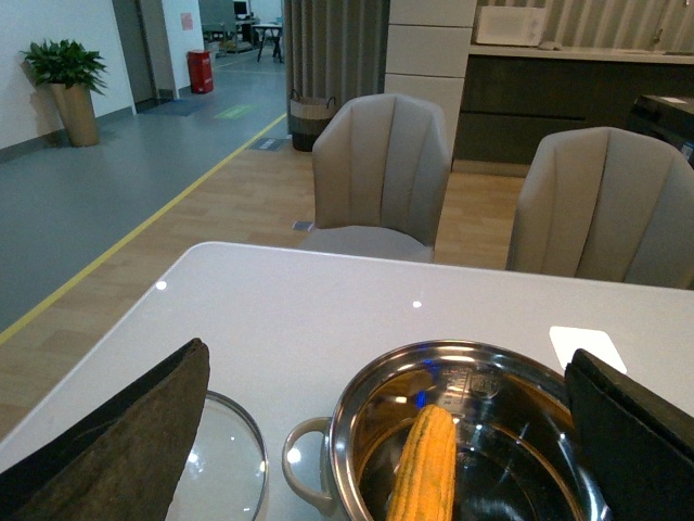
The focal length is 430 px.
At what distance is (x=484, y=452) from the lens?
42.0 centimetres

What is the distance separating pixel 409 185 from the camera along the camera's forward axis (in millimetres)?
1467

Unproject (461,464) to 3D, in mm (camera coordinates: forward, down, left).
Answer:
(421, 192, -112)

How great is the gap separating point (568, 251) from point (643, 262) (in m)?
0.186

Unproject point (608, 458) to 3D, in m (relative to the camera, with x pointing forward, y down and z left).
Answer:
(0.086, 0.038, -0.052)

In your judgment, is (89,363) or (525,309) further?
(525,309)

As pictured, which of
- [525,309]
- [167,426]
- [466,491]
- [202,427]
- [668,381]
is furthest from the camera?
[525,309]

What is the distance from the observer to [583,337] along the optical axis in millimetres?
663

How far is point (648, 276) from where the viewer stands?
1153mm

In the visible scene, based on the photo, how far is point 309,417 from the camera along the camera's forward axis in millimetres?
521

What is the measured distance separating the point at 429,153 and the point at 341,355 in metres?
0.920

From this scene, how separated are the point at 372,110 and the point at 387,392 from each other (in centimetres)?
119.0

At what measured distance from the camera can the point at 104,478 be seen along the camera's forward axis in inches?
2.51

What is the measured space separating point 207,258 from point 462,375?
59.6 centimetres

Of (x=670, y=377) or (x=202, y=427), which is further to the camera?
(x=670, y=377)

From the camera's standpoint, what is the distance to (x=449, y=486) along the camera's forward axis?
0.993ft

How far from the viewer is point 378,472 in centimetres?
39.8

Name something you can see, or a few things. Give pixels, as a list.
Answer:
- glass lid (230, 461)
